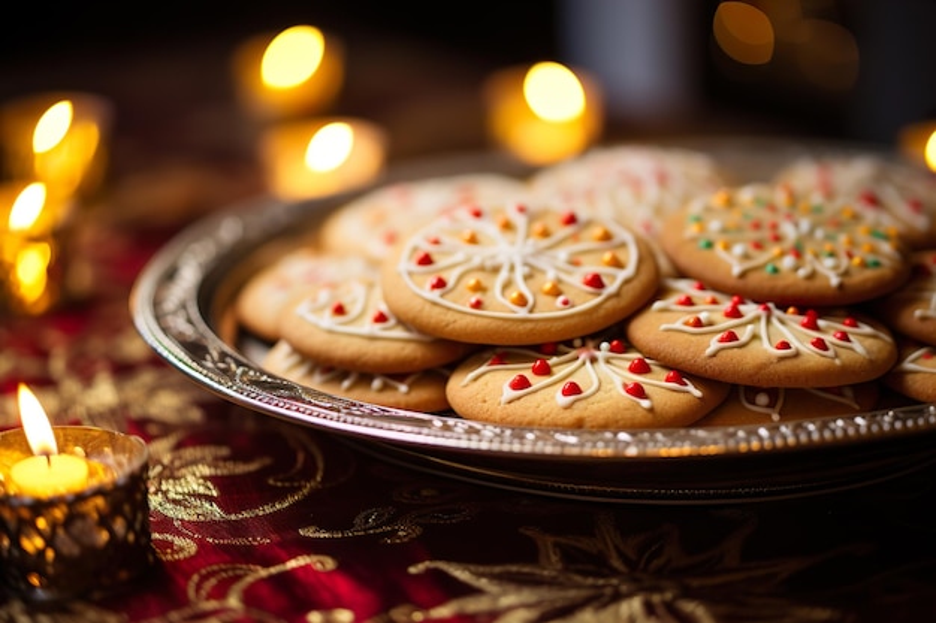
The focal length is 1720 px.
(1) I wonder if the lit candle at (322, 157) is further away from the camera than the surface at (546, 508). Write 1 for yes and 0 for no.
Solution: 1
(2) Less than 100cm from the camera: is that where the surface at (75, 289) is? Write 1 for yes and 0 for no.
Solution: 1
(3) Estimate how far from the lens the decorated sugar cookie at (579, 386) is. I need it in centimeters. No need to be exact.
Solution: Depth: 45cm.
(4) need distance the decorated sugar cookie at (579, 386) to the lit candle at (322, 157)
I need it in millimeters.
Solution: approx 323mm
